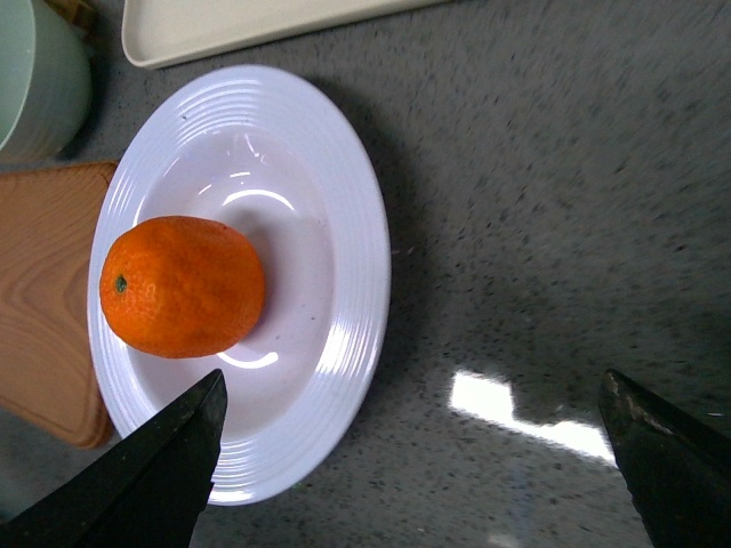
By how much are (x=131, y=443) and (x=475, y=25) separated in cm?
20.1

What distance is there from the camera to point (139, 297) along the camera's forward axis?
0.634 feet

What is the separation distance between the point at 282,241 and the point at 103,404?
19.1 centimetres

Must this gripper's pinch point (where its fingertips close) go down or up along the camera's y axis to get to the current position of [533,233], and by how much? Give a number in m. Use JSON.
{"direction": "up", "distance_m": 0.041}

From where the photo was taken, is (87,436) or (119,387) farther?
(87,436)

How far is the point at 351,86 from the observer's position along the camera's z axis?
23.0 cm

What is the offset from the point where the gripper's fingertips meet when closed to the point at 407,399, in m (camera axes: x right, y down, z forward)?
(0.011, 0.032, 0.109)

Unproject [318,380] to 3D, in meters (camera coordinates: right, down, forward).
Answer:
(-0.021, 0.043, 0.195)

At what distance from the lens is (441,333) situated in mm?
201

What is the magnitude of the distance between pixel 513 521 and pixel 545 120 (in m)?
0.160

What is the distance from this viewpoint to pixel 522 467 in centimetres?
17.9

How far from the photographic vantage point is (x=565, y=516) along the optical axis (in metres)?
0.169

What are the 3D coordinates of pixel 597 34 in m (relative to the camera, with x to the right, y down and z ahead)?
(0.087, -0.092, 0.168)

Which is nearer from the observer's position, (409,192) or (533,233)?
(533,233)

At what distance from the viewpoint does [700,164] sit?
0.150 m

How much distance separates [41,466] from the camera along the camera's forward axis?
387mm

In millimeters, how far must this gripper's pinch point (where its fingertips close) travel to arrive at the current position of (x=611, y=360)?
102

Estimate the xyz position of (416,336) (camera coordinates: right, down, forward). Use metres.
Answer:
(0.023, 0.026, 0.207)

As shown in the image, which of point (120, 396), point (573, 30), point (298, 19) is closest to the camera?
point (573, 30)

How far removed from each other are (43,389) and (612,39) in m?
0.446

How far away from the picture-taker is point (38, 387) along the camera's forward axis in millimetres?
376

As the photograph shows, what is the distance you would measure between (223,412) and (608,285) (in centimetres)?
13.8

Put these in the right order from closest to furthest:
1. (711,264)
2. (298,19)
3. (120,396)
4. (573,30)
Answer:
(711,264) < (573,30) < (298,19) < (120,396)

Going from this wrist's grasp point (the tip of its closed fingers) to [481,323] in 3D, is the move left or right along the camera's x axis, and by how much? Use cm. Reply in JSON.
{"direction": "right", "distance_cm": 4.0}

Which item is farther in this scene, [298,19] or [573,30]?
[298,19]

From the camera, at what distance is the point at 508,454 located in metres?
0.183

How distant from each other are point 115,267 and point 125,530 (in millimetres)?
163
